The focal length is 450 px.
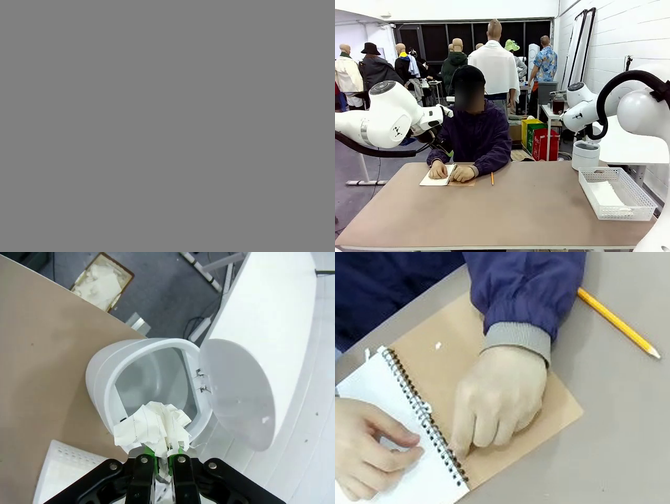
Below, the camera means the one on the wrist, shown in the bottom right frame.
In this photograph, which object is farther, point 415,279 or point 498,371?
point 415,279

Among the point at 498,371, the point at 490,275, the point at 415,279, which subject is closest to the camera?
the point at 498,371

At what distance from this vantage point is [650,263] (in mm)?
490

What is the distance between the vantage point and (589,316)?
0.481 m

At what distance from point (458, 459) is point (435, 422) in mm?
51

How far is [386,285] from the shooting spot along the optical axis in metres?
0.602

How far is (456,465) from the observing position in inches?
17.56

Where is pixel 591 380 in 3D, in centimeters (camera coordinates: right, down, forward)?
(8.9, 0.2, 45.0)

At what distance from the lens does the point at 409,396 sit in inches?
19.37

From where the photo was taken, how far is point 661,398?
0.424 meters

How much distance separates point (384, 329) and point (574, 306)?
0.233 m

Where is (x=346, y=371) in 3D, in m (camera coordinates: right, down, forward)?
(-0.193, -0.012, 0.540)

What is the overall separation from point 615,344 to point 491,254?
0.160 metres

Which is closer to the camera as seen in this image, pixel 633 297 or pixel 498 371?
pixel 498 371

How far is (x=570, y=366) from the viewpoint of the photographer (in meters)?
0.462

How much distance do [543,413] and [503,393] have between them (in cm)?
6.0

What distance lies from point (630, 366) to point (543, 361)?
9.1cm

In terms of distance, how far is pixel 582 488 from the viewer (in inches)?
16.09

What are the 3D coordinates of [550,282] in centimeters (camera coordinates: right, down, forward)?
(4.8, -9.7, 45.0)

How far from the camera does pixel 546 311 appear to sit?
1.460ft

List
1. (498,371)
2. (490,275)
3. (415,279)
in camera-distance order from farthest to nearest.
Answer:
1. (415,279)
2. (490,275)
3. (498,371)

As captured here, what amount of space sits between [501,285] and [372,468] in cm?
22.5
